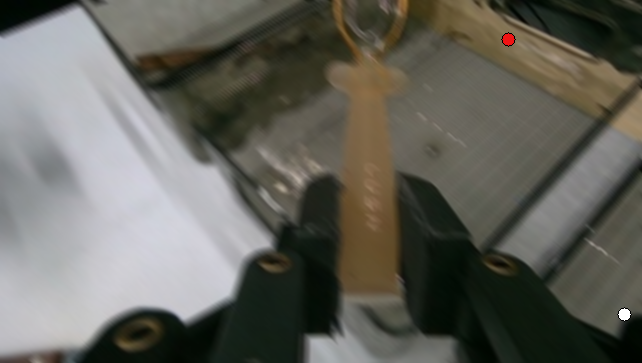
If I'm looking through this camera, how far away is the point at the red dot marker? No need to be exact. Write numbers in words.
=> thirty centimetres
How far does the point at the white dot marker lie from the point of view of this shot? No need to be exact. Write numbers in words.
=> twenty centimetres
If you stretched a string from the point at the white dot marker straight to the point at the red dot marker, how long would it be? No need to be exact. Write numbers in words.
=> twenty-two centimetres
